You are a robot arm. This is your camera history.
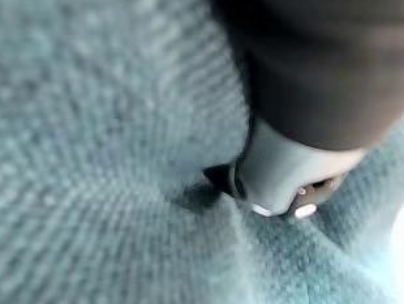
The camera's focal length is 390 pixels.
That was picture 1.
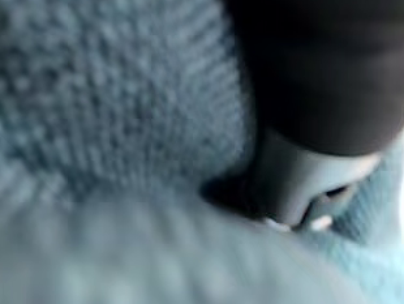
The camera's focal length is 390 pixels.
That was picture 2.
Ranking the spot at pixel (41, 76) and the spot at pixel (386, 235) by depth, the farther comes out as the spot at pixel (386, 235).
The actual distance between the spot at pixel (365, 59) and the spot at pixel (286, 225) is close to 4.1cm.
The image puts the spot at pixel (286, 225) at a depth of 9.0cm.
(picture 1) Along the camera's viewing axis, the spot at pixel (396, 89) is 7.4cm out.
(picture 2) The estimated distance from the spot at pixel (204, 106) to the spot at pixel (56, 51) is 3.1cm.
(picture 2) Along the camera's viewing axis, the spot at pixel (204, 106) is 7.3cm out.
